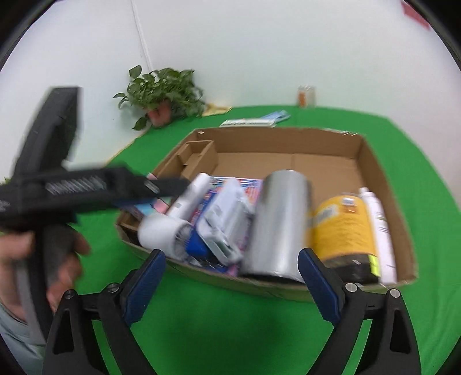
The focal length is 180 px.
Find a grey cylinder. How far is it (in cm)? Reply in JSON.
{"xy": [279, 233], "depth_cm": 18.3}
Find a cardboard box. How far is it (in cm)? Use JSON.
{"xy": [338, 161], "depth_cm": 36.4}
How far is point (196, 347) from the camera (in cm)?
17.5
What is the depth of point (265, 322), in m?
0.187
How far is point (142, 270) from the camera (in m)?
0.081
